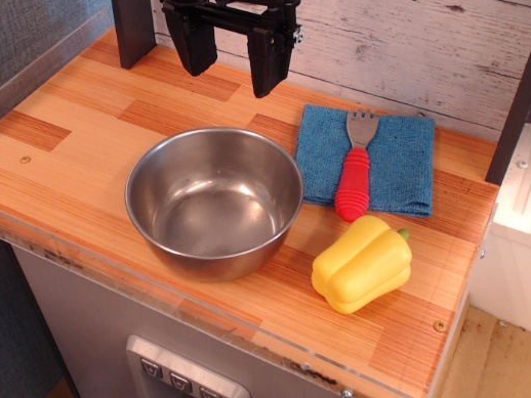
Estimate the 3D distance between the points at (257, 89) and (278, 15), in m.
0.050
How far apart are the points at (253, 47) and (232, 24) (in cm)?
2.4
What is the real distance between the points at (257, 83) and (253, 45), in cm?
2.7
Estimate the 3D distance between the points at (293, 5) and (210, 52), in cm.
9.6
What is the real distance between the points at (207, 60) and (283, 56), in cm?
6.1
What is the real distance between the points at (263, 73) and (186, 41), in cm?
6.1
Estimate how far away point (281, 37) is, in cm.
35.3
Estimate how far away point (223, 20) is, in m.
0.373
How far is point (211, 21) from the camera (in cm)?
38.0
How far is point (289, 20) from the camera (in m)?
0.346
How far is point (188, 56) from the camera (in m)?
0.401
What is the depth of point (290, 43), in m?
0.352
